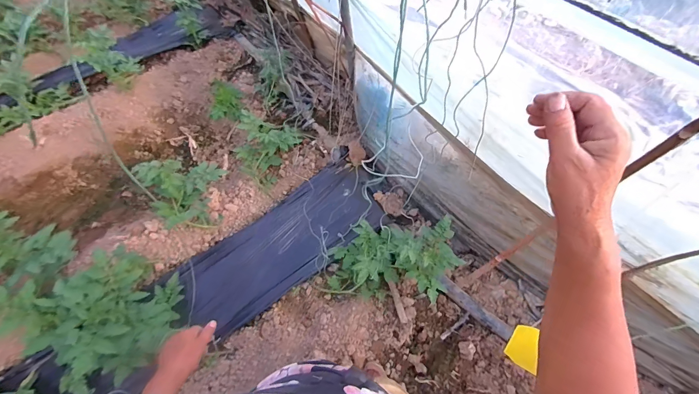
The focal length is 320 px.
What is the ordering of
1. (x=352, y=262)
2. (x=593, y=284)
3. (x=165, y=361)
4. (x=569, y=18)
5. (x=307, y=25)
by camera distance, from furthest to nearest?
(x=569, y=18) > (x=307, y=25) > (x=352, y=262) > (x=165, y=361) > (x=593, y=284)

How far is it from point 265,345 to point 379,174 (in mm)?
916

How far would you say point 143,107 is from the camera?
76.01 inches

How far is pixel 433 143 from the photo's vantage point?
1431mm

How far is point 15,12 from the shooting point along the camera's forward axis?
1.907m

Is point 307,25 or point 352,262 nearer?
point 352,262

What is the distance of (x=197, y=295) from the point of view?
4.353 feet

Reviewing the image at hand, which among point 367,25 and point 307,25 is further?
point 307,25

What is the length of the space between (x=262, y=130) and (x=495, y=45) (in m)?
1.382

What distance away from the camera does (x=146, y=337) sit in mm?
1072

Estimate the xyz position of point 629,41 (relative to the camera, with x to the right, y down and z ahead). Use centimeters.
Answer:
(166.4, -92.6, 190.6)

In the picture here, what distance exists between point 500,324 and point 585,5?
1.095m

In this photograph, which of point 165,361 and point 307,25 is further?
point 307,25

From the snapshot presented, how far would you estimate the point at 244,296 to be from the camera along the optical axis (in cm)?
135.9

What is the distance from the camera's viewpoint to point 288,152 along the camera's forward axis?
171.2cm

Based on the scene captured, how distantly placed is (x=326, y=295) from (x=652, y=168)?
5.664 feet

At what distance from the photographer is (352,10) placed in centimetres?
135.5

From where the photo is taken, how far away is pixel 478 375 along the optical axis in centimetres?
125.9

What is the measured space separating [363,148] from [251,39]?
117.2cm

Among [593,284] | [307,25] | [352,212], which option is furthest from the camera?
[307,25]

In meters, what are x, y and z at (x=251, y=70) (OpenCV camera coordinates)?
(-0.638, -0.828, 2.092)

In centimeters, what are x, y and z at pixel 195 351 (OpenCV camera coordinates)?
(-29.1, 29.1, 60.4)

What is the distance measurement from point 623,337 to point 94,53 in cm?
226.7
